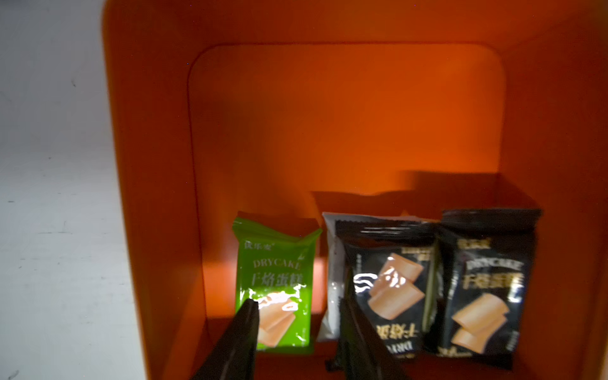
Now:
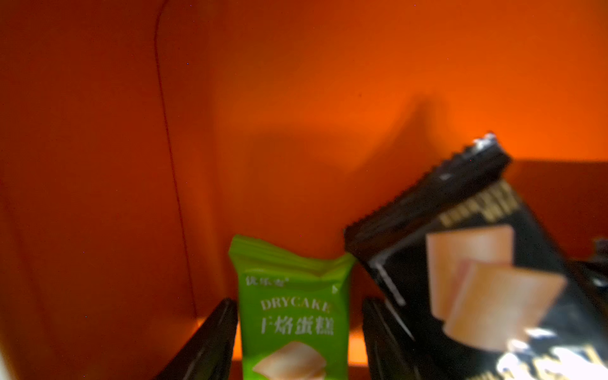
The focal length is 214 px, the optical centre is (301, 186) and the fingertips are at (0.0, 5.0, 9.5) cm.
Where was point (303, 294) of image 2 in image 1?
[283, 256]
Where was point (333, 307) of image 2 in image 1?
[302, 266]
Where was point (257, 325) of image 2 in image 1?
[249, 278]
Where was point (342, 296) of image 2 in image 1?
[309, 258]
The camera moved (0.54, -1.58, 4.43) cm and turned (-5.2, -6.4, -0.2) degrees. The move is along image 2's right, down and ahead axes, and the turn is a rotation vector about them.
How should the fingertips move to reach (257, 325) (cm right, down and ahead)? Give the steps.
Match in image 1: (249, 278)
Lens distortion: small
Without the rotation = (249, 278) rotated by (5.2, 6.4, 0.2) degrees = (275, 254)
Shift in y = 254 - 325 = -71 px
Pixels from centre = 254 - 186 = 68 px
Depth = (focal length * move down - pixels from centre * move ahead) / shift = (214 * (-1.58) - 68 * 4.43) / (-71) = (-338.12 - 301.24) / (-71) = -639.36 / (-71) = 9.0 cm
Right of the camera ≈ -1.8 cm
Down from the camera ≈ 5.5 cm
From the fingertips = (right, down, depth) - fingertips = (-1.8, 5.5, 9.0) - (0.0, 5.0, 9.5) = (-1.8, 0.5, -0.5) cm
Would closing now pinch that exact spot? yes
